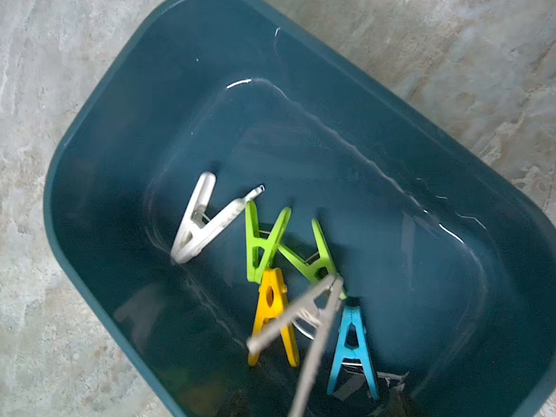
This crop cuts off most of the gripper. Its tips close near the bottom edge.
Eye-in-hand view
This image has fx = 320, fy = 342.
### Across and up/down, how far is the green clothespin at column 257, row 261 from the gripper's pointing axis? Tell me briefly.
Shift 3.3 centimeters to the left and 2.0 centimeters down.

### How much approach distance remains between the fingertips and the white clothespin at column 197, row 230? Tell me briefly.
It's 12.1 centimeters.

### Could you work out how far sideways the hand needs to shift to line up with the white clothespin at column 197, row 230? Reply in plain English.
Roughly 7.3 centimeters to the left for the white clothespin at column 197, row 230.

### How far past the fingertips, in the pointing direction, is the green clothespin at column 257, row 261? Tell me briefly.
Approx. 11.0 centimeters.

